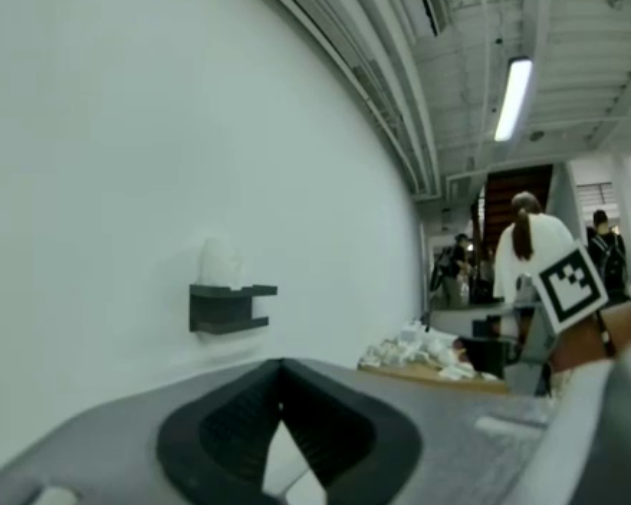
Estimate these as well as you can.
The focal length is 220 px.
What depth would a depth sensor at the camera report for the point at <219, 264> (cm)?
46.5 cm

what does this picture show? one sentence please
a wide-angle view from a gripper's camera of an indoor space with a white wall, a small dark bracket-like shelf holding something white, and a few people in the background.

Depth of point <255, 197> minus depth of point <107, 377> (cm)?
36.1 cm

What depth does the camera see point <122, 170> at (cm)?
29.3 cm

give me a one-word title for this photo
workspace

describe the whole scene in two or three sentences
a gripper with dark fingers is in the foreground, over a grey surface next to a plain white wall with a small dark shelf on it that has a whitish object on top. to the right there's a pile of white stuff on a wooden surface, a tilted black and white square marker, and a person in a white top with a ponytail seen from behind. other people are further back, under a white ceiling with pipes and a bright tube light.

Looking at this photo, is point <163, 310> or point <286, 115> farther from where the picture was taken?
point <286, 115>

